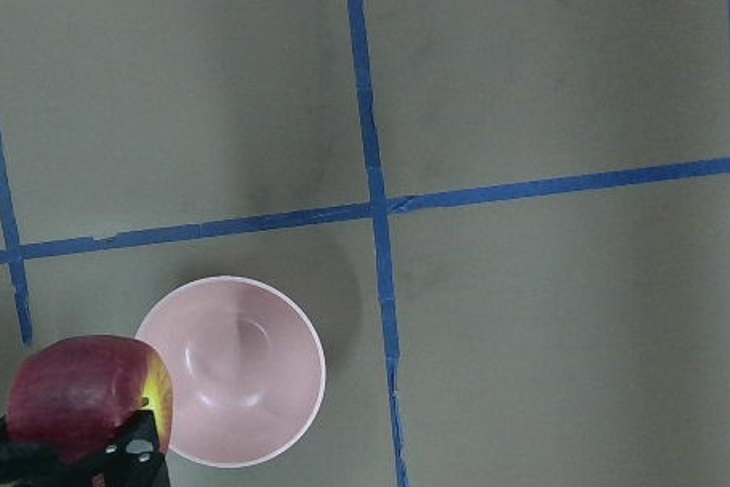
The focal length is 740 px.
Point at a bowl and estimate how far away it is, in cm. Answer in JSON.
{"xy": [240, 351], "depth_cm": 50.2}
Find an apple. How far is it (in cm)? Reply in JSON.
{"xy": [80, 388], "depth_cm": 32.3}
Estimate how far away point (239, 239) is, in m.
0.49
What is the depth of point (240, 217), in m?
0.49
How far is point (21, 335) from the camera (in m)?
0.50
